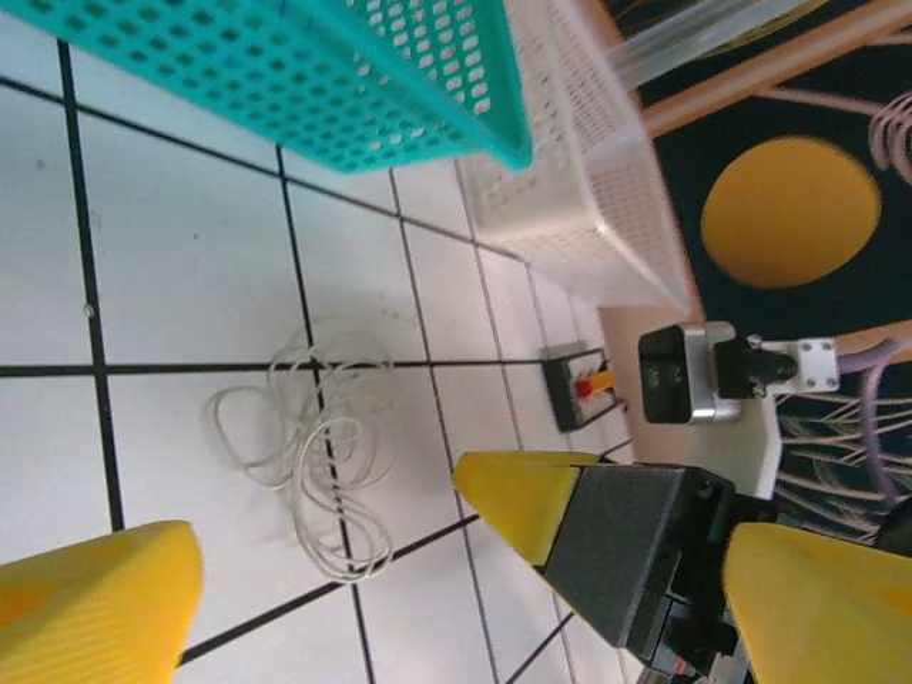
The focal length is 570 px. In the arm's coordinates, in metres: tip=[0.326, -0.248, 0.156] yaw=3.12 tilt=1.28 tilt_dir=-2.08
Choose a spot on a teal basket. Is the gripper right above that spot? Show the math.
Teal basket: at (359, 84)
Spot straight below the gripper: (39, 605)
Offset right in the image ≈ 0.011 m
Offset up in the image ≈ 0.186 m
Image right, in the arm's axes = (cos(yaw), sin(yaw)) = (cos(3.12), sin(3.12)) = (-1.000, 0.022)
Image up, in the arm's axes = (-sin(yaw), cos(yaw)) = (-0.022, -1.000)
Move = offset right · image right + offset up · image up = 0.011 · (-1.000, 0.022) + 0.186 · (-0.022, -1.000) = (-0.015, -0.186) m
Goal = tip + move = (0.326, -0.248) + (-0.015, -0.186) = (0.311, -0.434) m
Length of the move = √((-0.015)² + (-0.186)²) = 0.187 m
Lined up (within 0.02 m)? 0.187 ≥ 0.02, so no
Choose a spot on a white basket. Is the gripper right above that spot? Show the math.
White basket: at (587, 217)
Spot straight below the gripper: (39, 605)
Offset right in the image ≈ 0.208 m
Offset up in the image ≈ 0.262 m
Image right, in the arm's axes = (cos(yaw), sin(yaw)) = (cos(3.12), sin(3.12)) = (-1.000, 0.022)
Image up, in the arm's axes = (-sin(yaw), cos(yaw)) = (-0.022, -1.000)
Move = offset right · image right + offset up · image up = 0.208 · (-1.000, 0.022) + 0.262 · (-0.022, -1.000) = (-0.214, -0.257) m
Goal = tip + move = (0.326, -0.248) + (-0.214, -0.257) = (0.112, -0.505) m
Length of the move = √((-0.214)² + (-0.257)²) = 0.334 m
Lined up (within 0.02 m)? 0.334 ≥ 0.02, so no
